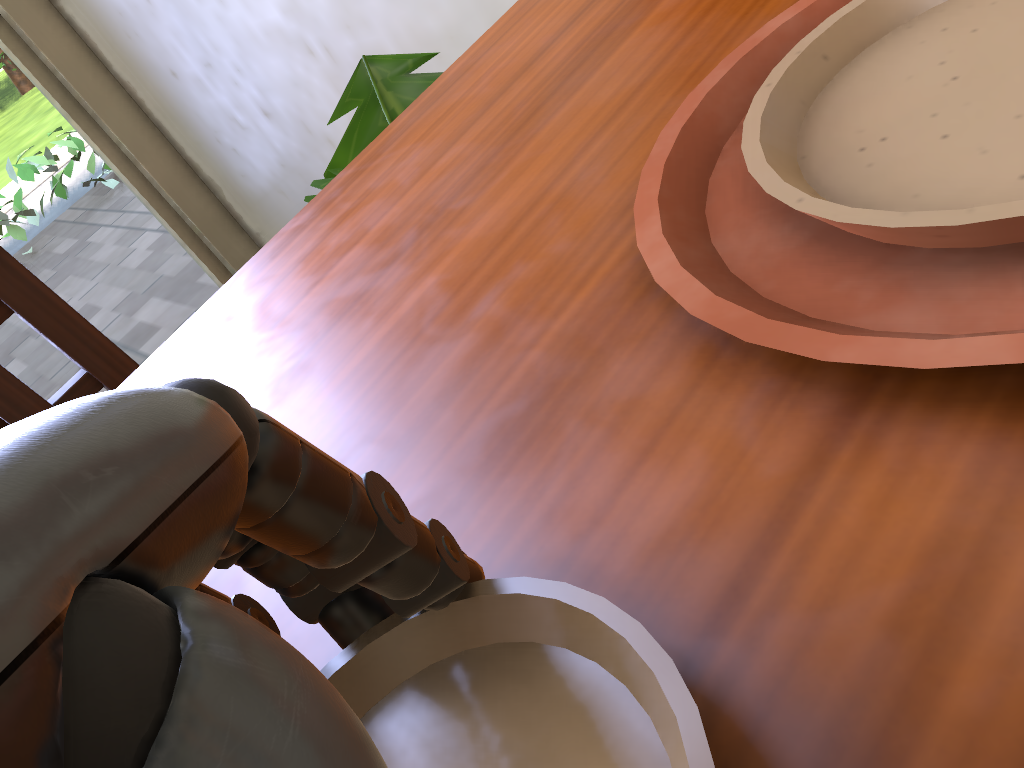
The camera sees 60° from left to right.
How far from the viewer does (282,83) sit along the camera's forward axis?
4.734ft

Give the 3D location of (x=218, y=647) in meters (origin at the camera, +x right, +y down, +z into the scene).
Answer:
(-0.027, 0.025, 0.083)

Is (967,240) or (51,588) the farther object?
(967,240)

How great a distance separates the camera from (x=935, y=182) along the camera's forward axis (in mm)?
217

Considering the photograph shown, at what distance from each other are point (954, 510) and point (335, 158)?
0.803m

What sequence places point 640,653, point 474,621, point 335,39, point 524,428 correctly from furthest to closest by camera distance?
point 335,39 > point 524,428 > point 474,621 > point 640,653

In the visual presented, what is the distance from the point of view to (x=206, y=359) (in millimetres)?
400

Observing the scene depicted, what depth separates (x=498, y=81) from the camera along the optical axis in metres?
0.462

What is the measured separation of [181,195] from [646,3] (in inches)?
71.15

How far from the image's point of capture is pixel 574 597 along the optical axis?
0.179m

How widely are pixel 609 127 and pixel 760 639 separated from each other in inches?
9.54

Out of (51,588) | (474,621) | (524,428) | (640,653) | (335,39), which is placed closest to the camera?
(51,588)

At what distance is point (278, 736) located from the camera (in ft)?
0.271

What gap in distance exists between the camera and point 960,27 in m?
0.259

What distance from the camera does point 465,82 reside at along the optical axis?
48.8cm

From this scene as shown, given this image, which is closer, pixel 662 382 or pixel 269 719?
pixel 269 719

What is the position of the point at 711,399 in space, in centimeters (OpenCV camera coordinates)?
(5.0, 0.4, 22.2)

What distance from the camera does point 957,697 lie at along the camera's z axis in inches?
5.72

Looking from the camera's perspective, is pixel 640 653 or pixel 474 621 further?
pixel 474 621

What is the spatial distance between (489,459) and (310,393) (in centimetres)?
10.6

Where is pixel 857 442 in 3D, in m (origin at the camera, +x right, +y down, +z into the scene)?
(0.074, 0.013, 0.190)

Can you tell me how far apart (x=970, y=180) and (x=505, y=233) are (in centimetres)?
17.0

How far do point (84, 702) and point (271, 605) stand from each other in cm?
18.5
